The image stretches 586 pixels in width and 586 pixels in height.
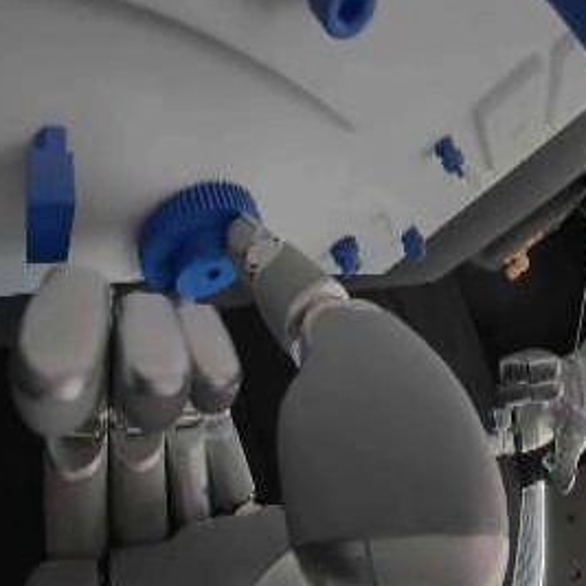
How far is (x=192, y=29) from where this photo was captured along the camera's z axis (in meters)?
0.066

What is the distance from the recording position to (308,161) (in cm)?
13.5

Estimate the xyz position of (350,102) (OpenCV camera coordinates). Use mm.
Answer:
(21, -55, 99)

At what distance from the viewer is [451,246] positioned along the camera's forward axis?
1.533 ft

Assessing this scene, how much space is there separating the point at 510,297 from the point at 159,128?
2912mm

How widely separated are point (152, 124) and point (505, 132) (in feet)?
0.716

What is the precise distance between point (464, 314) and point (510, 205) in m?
2.293

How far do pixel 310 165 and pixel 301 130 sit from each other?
22 millimetres

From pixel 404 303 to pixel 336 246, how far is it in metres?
1.382

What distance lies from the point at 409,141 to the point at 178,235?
0.127 m

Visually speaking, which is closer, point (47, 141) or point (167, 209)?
point (47, 141)

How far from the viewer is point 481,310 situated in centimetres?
246.1

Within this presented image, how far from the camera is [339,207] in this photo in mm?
184

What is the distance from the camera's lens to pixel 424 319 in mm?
1641

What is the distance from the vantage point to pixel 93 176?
0.085 m

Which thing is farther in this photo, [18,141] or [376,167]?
[376,167]

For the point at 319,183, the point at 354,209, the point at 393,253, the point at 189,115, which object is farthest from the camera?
the point at 393,253

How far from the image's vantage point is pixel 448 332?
189.4 centimetres

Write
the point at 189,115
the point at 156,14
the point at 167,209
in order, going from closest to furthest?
the point at 156,14 < the point at 189,115 < the point at 167,209

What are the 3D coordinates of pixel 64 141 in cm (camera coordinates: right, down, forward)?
(-6.2, -3.6, 6.4)

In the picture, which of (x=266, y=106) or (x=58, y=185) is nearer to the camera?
(x=58, y=185)

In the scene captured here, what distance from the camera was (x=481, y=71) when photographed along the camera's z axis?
0.399 feet

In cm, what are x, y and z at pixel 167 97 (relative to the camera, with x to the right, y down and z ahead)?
(-3.6, -4.9, 7.9)
